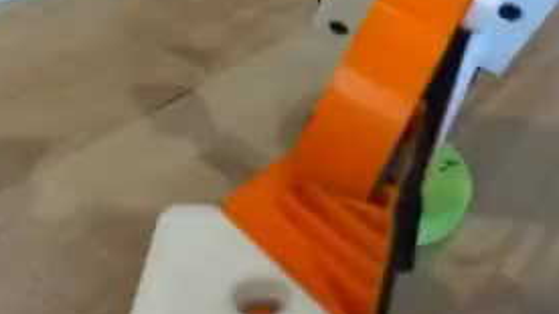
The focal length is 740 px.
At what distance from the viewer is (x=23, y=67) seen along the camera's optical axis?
45.5 centimetres

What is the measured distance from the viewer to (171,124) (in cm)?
43.0

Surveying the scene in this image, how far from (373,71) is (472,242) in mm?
268

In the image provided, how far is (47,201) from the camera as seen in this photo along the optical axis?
0.376 meters

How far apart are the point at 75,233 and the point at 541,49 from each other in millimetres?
370

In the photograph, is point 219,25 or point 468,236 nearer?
point 468,236

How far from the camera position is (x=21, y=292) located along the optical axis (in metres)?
0.335

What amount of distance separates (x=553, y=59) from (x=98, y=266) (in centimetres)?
36.8

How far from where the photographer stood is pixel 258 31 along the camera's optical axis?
20.32 inches

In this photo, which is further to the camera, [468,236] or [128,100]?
[128,100]

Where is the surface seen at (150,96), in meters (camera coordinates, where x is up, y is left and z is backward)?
(0.036, 0.075, -0.447)

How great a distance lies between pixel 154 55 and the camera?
48.0 centimetres

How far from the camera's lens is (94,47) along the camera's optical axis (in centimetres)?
47.8

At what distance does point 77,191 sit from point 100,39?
0.139 m

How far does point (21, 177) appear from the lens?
0.387 meters

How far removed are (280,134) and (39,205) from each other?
13.6 centimetres

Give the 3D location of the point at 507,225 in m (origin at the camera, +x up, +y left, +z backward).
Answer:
(-0.038, -0.126, -0.399)

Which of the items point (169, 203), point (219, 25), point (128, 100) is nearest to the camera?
point (169, 203)

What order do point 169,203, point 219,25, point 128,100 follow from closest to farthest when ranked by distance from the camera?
point 169,203 → point 128,100 → point 219,25

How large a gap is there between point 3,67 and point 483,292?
0.994ft

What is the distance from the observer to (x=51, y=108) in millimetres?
429

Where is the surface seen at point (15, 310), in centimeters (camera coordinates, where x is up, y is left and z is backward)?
(-6.4, 10.9, -32.7)
